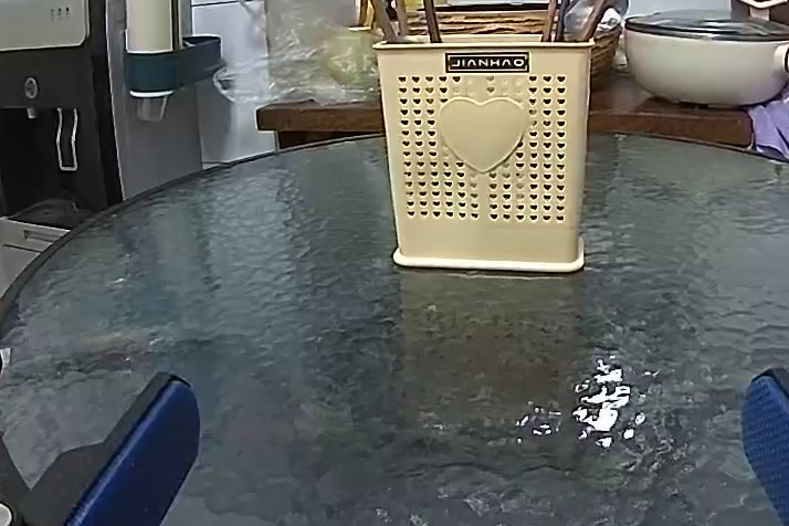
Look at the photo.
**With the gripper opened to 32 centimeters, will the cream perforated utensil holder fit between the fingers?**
Yes

